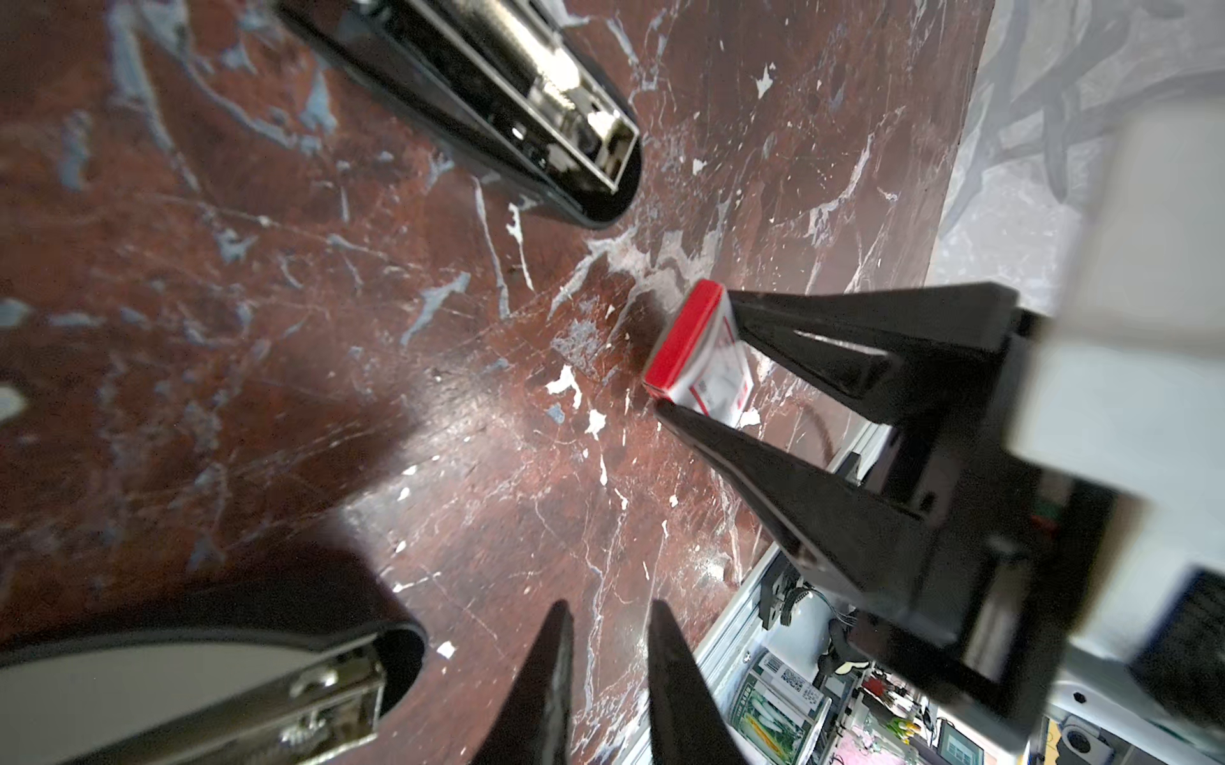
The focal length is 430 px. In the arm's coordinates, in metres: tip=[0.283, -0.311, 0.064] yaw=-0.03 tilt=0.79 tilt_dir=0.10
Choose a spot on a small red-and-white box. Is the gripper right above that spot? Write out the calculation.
Small red-and-white box: at (699, 375)
Going straight down, the gripper lands at: (477, 512)
Offset right in the picture ≈ 0.065 m
Offset up in the picture ≈ 0.033 m
Picture right, in the arm's axes = (cos(yaw), sin(yaw)) = (cos(-0.03), sin(-0.03)) = (1.000, -0.030)
Picture up, in the arm's axes = (-sin(yaw), cos(yaw)) = (0.030, 1.000)
Move = offset right × picture right + offset up × picture up = 0.065 × (1.000, -0.030) + 0.033 × (0.030, 1.000) = (0.066, 0.031) m
Goal = tip + move = (0.283, -0.311) + (0.066, 0.031) = (0.349, -0.280) m
Distance to move = √(0.066² + 0.031²) = 0.073 m
Lined up (within 0.02 m)? 0.073 ≥ 0.02, so no
